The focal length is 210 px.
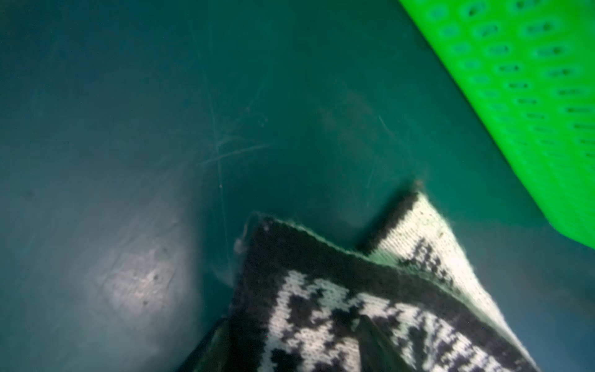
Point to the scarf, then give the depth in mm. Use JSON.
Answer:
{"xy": [321, 306], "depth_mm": 90}

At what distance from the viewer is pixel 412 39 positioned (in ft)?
0.298

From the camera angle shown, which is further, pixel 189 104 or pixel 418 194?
pixel 418 194

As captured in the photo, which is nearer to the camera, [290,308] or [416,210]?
[290,308]

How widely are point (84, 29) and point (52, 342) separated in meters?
0.108

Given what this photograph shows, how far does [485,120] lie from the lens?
0.105m

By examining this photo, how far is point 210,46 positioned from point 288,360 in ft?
0.392

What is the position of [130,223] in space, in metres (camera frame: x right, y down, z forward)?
(-0.063, 0.010, 0.079)

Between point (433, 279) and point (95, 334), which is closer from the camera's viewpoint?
point (95, 334)

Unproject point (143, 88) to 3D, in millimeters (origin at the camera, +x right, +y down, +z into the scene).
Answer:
(-52, -34, 71)

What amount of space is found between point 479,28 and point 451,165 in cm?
5.8

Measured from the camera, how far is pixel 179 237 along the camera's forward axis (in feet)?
0.277

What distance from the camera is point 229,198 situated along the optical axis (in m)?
0.086

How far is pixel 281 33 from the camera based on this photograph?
78mm

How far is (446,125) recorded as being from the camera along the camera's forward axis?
0.344 feet

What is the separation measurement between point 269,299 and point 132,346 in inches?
2.47

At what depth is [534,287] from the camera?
156 millimetres

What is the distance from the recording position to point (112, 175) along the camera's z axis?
7.4 cm
